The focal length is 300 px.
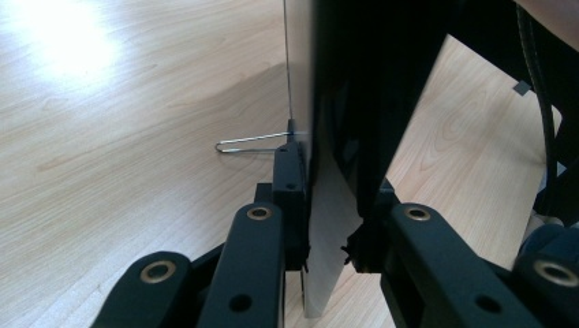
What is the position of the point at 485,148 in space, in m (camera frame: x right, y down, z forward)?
(0.263, -0.021, 0.395)

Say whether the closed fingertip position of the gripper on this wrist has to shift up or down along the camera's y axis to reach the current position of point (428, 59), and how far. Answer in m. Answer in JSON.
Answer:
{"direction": "up", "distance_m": 0.017}

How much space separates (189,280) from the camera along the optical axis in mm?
61

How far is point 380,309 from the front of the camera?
0.794 ft

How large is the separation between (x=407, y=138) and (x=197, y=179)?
0.828 ft

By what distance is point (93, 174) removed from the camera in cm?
23.9

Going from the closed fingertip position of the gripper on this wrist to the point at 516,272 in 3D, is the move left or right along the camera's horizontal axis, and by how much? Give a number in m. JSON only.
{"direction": "right", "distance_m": 0.037}

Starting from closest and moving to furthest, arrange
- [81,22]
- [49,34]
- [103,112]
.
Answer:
[103,112] < [49,34] < [81,22]

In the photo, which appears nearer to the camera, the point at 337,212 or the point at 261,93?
the point at 337,212

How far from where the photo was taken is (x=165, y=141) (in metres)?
0.273

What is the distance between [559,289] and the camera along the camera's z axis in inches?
2.16

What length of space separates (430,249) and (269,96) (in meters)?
0.297

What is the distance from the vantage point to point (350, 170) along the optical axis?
0.062 meters

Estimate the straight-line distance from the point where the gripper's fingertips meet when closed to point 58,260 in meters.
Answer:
0.201

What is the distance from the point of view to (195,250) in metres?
0.228

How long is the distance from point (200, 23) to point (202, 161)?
0.692 ft

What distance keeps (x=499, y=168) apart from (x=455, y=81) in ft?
0.536

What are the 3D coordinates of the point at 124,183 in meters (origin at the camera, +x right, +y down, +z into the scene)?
(-0.135, 0.016, 0.241)

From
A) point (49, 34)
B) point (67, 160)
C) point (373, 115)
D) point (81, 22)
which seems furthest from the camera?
point (81, 22)

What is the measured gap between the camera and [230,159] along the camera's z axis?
0.921ft

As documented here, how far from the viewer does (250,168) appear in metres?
0.281

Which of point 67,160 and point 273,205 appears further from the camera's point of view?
point 67,160

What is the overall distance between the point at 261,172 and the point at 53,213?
0.163 metres

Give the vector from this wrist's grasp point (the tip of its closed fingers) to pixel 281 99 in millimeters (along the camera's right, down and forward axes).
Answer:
(-19, -77, 231)

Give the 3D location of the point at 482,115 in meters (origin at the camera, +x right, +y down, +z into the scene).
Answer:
(0.286, -0.072, 0.436)

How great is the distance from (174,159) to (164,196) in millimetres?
37

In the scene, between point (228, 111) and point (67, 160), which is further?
point (228, 111)
